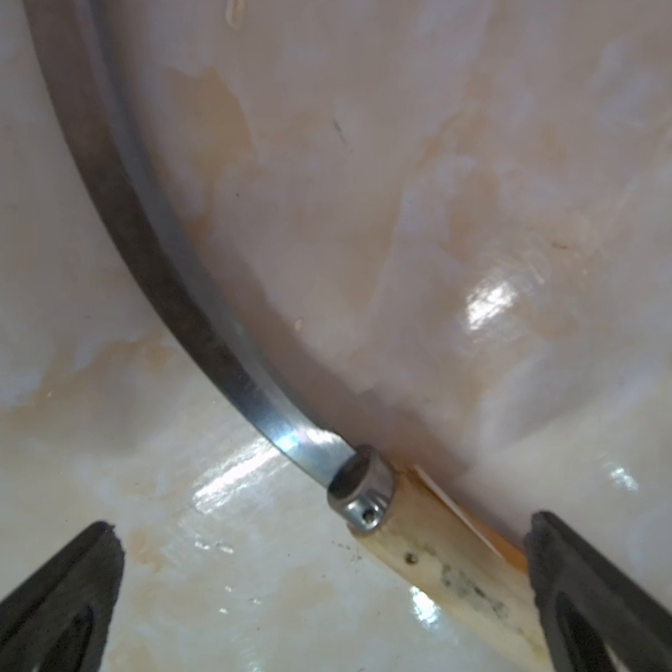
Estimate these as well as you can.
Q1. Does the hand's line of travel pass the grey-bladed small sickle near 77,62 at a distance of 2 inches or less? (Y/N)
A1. N

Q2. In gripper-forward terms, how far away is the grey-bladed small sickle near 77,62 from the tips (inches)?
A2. 1.2 inches

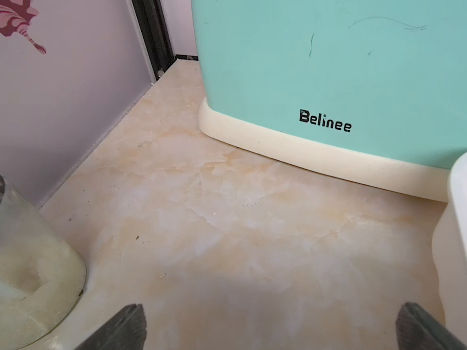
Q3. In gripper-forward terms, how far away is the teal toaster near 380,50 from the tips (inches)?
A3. 4.7 inches

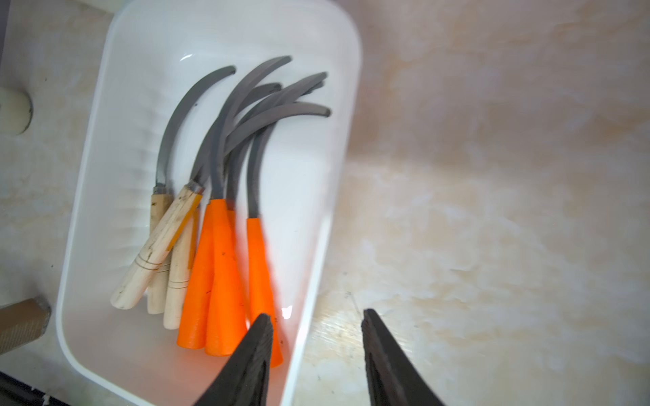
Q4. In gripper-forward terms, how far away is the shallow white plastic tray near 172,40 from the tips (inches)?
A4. 8.9 inches

